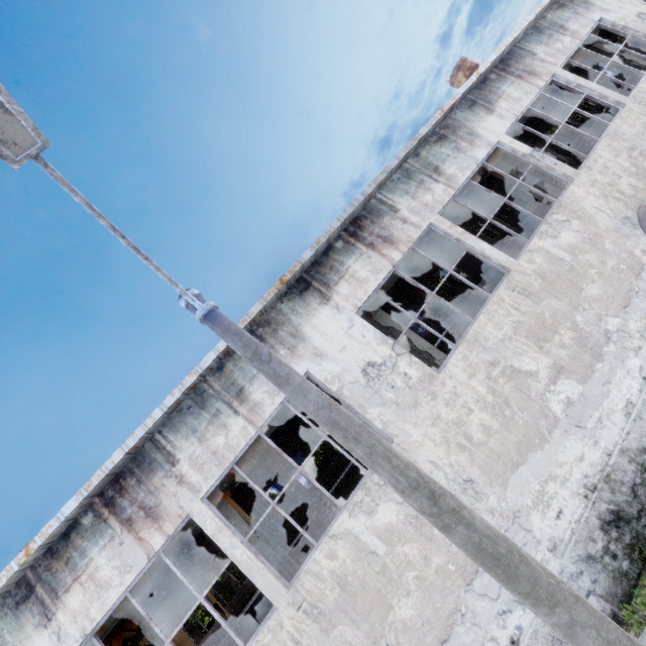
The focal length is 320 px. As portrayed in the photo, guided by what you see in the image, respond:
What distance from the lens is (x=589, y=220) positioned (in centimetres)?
949

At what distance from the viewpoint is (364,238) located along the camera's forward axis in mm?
9438

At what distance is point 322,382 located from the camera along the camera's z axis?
26.4 ft

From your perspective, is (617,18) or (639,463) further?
(617,18)

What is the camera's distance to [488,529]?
300 cm

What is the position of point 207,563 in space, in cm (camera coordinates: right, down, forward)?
(-794, 1655, 2220)

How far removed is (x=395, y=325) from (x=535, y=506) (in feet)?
20.7

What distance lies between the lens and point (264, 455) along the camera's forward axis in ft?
80.3

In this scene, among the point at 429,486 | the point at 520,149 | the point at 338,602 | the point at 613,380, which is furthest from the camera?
the point at 520,149

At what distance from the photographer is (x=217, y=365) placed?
8234mm

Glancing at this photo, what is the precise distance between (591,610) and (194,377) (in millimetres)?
7399

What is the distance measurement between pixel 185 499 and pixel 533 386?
28.2ft

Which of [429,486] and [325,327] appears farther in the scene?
[325,327]

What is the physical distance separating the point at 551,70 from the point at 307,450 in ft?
102

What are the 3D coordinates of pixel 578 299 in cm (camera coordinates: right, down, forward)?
(685, -64, 865)

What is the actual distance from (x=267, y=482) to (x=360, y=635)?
19032 mm

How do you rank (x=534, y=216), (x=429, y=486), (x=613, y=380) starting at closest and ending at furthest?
(x=429, y=486) < (x=613, y=380) < (x=534, y=216)

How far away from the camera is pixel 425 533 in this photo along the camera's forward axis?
271 inches

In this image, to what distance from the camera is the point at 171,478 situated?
24.1ft

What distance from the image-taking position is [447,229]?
9484mm

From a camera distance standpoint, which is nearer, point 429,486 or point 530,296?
point 429,486

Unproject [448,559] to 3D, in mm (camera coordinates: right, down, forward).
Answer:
(2616, 4926, 6723)

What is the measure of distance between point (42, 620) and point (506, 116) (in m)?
18.2
